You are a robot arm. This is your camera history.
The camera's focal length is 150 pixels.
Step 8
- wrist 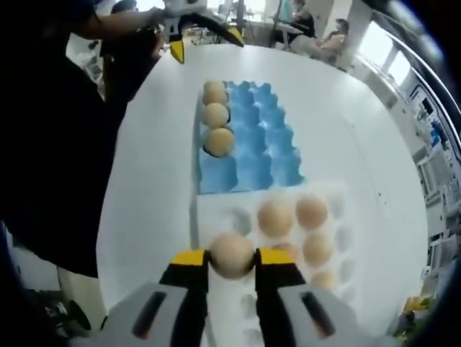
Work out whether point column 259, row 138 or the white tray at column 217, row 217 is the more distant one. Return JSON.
{"estimate": "point column 259, row 138"}
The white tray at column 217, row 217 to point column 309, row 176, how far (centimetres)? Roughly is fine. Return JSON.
{"estimate_cm": 16}
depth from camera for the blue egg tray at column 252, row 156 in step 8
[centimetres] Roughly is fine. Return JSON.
{"estimate_cm": 21}
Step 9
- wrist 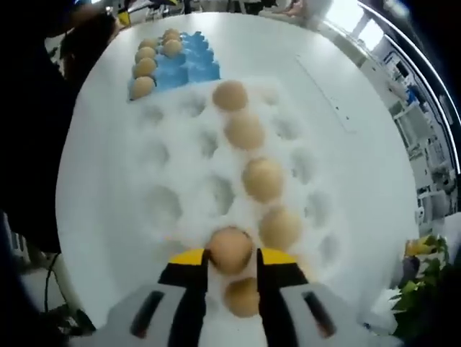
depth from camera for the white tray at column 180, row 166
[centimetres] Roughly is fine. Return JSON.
{"estimate_cm": 14}
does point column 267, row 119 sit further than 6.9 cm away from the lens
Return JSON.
{"estimate": true}
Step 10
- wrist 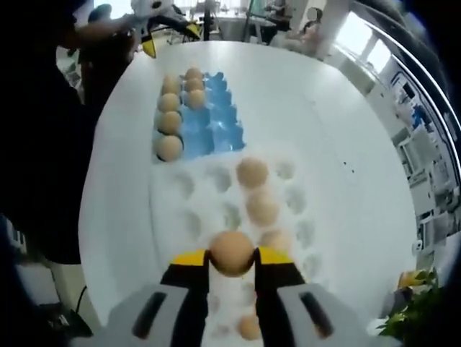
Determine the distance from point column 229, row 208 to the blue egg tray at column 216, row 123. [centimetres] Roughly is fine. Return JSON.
{"estimate_cm": 14}
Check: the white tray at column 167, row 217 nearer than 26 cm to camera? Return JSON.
{"estimate": true}
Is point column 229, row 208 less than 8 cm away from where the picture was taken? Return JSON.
{"estimate": false}
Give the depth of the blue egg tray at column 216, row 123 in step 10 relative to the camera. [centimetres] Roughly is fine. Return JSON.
{"estimate_cm": 24}
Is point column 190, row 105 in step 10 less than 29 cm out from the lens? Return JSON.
{"estimate": true}
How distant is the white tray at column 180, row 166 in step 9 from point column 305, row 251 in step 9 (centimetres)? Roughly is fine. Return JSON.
{"estimate_cm": 15}
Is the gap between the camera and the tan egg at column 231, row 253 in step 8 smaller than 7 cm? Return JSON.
{"estimate": false}
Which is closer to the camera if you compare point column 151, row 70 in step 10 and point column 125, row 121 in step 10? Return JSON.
{"estimate": "point column 125, row 121 in step 10"}
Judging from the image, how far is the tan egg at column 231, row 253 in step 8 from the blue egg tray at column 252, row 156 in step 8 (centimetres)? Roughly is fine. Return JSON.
{"estimate_cm": 14}
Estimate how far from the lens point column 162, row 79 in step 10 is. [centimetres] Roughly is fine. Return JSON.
{"estimate_cm": 32}
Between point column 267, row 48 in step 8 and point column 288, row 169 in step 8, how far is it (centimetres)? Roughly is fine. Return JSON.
{"estimate_cm": 62}
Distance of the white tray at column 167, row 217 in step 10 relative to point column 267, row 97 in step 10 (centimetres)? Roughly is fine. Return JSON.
{"estimate_cm": 33}
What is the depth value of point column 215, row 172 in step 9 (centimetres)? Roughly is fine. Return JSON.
{"estimate_cm": 14}
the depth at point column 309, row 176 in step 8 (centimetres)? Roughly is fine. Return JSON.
{"estimate_cm": 23}
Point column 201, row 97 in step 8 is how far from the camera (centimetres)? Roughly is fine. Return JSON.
{"estimate_cm": 29}
